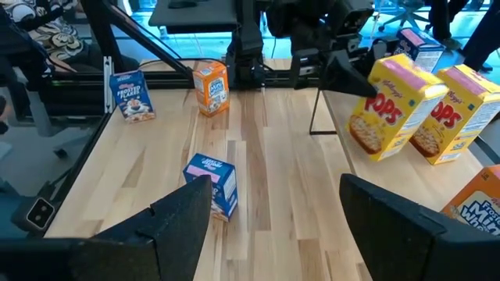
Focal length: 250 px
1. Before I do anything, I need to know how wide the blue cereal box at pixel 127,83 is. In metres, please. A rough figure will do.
approximately 0.08 m
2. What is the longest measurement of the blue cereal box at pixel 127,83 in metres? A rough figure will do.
approximately 0.13 m
